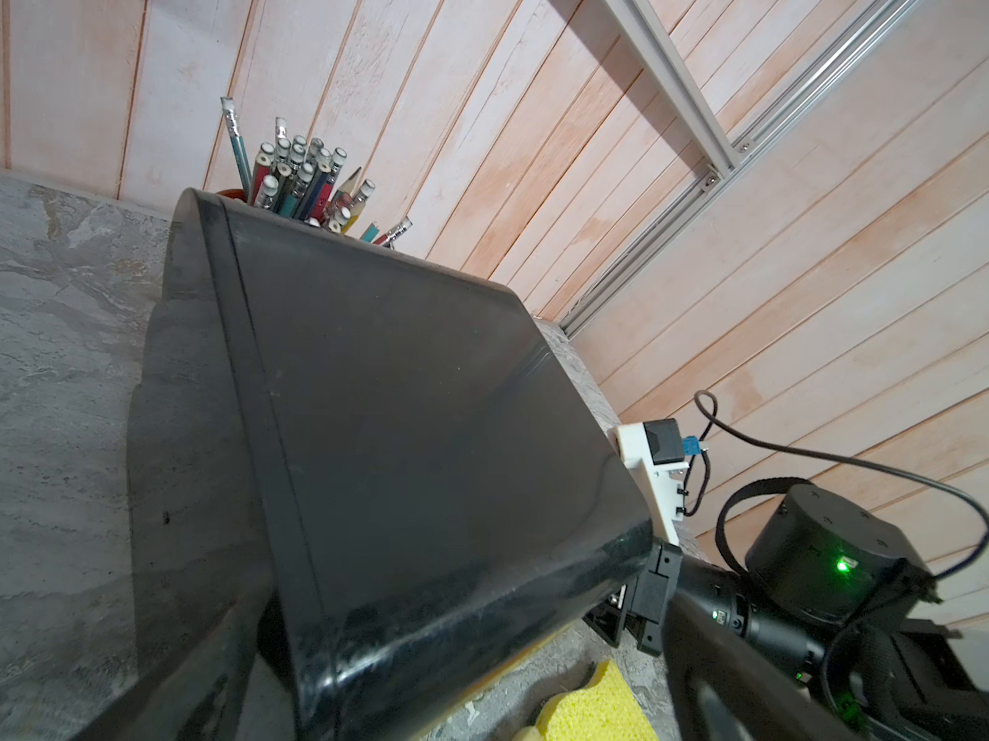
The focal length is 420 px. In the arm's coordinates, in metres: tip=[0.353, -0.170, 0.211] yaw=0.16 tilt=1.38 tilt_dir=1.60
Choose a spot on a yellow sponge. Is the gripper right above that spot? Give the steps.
Yellow sponge: at (593, 714)
Where the gripper would land: (430, 632)
Gap right in the image ~ 0.245 m
Gap up in the image ~ 0.047 m (measured in the arm's xy plane; from this camera angle, the point appears below the landing spot)
Image right, in the arm's axes = (cos(yaw), sin(yaw)) = (cos(0.16), sin(0.16)) = (0.987, 0.159)
Image up, in the arm's axes = (-sin(yaw), cos(yaw)) = (-0.159, 0.987)
Move = gap right * image right + gap up * image up = 0.245 * (0.987, 0.159) + 0.047 * (-0.159, 0.987) = (0.234, 0.085) m
New position = tip + move = (0.353, -0.170) + (0.234, 0.085) = (0.587, -0.085) m
Distance to move = sqrt(0.234**2 + 0.085**2) = 0.249 m
Lined up (within 0.02 m)? 0.249 >= 0.02, so no
